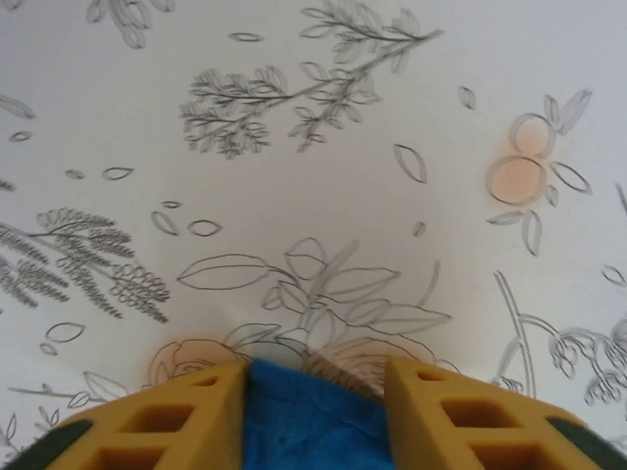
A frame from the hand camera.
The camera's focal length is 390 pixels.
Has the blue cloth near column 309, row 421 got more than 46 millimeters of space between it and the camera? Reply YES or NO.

YES.

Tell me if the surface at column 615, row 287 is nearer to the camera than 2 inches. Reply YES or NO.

NO.

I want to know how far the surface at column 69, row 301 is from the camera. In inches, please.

3.5

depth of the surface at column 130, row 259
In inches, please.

3.4

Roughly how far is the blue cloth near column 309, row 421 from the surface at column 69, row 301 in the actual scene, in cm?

6.3

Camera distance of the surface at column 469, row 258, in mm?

90

